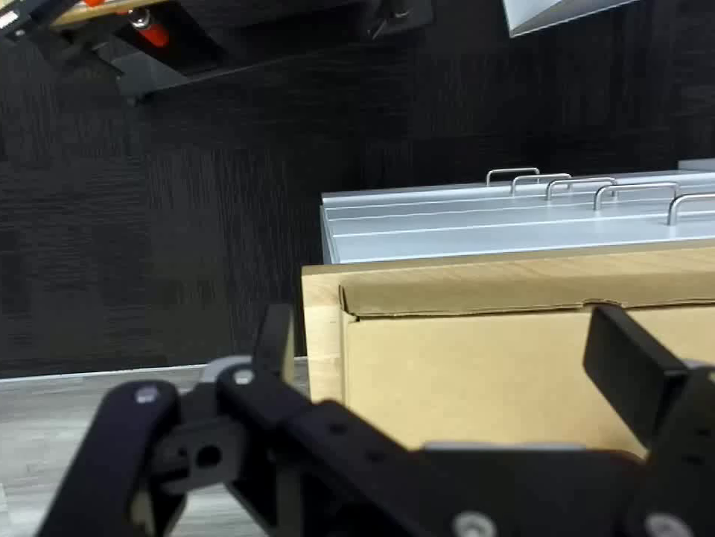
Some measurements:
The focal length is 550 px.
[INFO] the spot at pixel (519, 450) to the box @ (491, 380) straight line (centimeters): 25.4
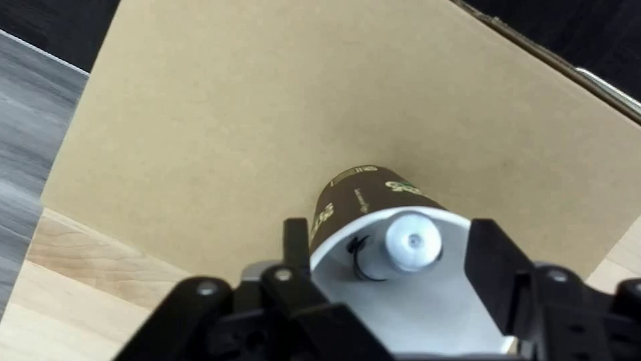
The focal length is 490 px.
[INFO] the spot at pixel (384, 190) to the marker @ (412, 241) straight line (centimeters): 6.5
